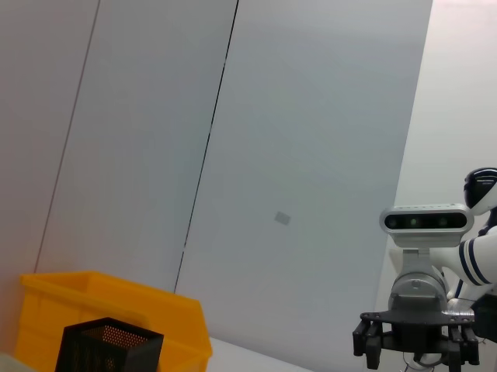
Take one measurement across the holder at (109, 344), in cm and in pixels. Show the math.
Actual size ≈ 9.5 cm
Edges: (60, 344), (161, 344)
Apparent size = 161 - 60 = 101 px
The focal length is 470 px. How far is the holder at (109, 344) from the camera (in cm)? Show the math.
Depth = focal length × actual size / apparent size = 470 × 9.5 / 101 = 44.2 cm
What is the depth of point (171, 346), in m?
0.644
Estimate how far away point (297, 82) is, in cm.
95.8
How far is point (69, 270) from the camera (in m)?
0.680
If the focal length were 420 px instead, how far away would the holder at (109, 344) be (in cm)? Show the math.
Depth = focal length × actual size / apparent size = 420 × 9.5 / 101 = 39.5 cm
